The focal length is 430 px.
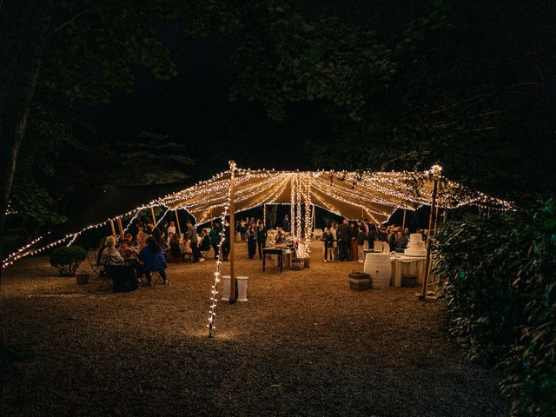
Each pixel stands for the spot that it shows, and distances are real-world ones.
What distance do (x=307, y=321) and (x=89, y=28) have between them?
5112 mm

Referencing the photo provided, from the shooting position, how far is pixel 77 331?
232 inches

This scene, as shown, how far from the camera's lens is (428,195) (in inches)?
406

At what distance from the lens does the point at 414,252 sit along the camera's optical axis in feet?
32.8

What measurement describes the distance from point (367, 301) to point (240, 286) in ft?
7.92

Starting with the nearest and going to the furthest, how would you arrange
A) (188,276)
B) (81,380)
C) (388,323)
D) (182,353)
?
1. (81,380)
2. (182,353)
3. (388,323)
4. (188,276)

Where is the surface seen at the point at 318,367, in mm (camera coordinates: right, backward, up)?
(440, -4652, -1729)

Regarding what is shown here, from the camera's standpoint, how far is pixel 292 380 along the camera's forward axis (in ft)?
14.0

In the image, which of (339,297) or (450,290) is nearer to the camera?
(450,290)

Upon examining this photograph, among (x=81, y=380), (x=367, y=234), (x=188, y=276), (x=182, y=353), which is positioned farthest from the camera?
(x=367, y=234)

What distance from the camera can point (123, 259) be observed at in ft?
29.7

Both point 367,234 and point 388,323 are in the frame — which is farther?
point 367,234

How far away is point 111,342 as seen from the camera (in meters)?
5.41

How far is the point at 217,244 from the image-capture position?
13438 mm

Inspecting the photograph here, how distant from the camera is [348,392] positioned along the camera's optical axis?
400 centimetres

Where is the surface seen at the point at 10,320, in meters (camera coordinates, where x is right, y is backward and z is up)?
(-4.10, -6.55, -1.71)

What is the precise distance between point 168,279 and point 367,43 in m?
7.67

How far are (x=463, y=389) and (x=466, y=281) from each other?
130 centimetres

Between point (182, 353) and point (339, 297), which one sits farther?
point (339, 297)

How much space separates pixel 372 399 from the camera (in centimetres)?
386

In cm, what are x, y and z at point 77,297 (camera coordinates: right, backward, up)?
(-386, -823, -172)

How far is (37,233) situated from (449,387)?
58.6 feet

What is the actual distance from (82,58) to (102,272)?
17.5ft
